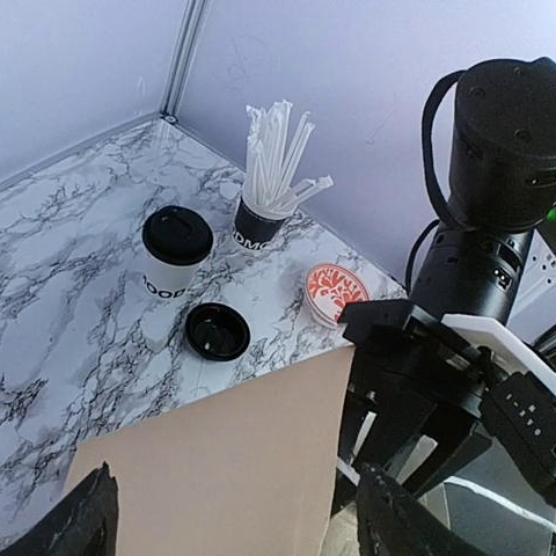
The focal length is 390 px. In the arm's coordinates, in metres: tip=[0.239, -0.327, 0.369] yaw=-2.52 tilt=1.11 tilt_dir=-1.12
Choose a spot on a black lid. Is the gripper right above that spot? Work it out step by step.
Black lid: at (177, 236)
Spot straight below the gripper: (134, 526)
Offset right in the picture ≈ 0.007 m
Offset up in the picture ≈ 0.315 m
Picture right, in the arm's axes = (cos(yaw), sin(yaw)) = (cos(-2.52), sin(-2.52)) = (-0.813, -0.582)
Picture up, in the arm's axes = (-sin(yaw), cos(yaw)) = (0.582, -0.813)
Move = offset right × picture right + offset up × picture up = 0.007 × (-0.813, -0.582) + 0.315 × (0.582, -0.813) = (0.178, -0.260) m
Target = tip + move = (0.239, -0.327) + (0.178, -0.260) = (0.417, -0.587) m
Distance to move = √(0.178² + (-0.260)²) = 0.315 m
Lined up (within 0.02 m)? 0.315 ≥ 0.02, so no
